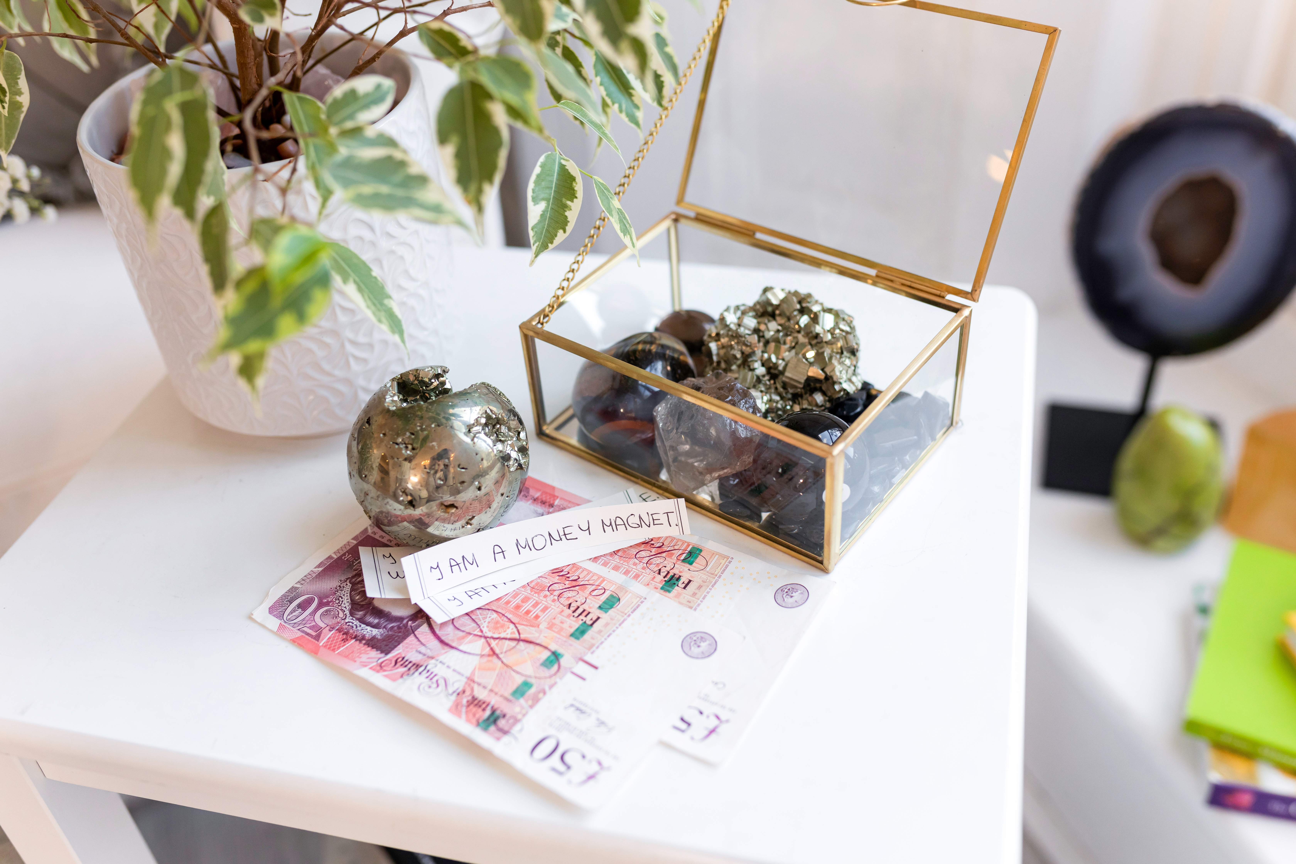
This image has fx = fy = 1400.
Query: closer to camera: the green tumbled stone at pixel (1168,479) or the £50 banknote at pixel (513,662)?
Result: The £50 banknote.
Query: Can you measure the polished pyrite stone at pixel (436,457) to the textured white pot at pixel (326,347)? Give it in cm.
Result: Roughly 8 cm.
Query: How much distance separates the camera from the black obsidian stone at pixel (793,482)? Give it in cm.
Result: Roughly 47 cm.
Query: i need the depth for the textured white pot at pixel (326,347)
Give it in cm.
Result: Roughly 51 cm.
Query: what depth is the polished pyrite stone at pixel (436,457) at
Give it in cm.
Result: Roughly 46 cm.
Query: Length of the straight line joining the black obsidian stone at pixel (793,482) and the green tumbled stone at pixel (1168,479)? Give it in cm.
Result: Roughly 33 cm.
